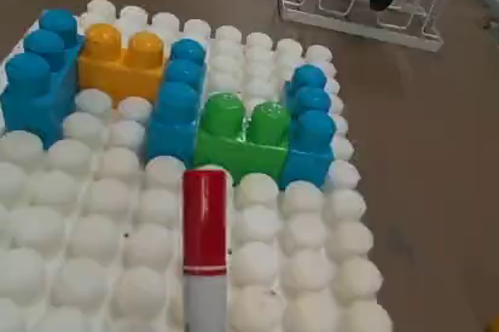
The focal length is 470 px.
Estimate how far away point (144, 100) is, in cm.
35.2
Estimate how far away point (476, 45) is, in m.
0.690
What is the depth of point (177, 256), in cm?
26.8
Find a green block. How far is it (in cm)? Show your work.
Position in the image: (254, 147)
Endpoints: (198, 131), (288, 149)
Apparent size = √((288 − 198)² + (149 − 131)²) = 92 px
Actual size ≈ 6.2 cm
Distance = focal length × actual size / apparent size = 470 × 6.2 / 92 = 31.7 cm
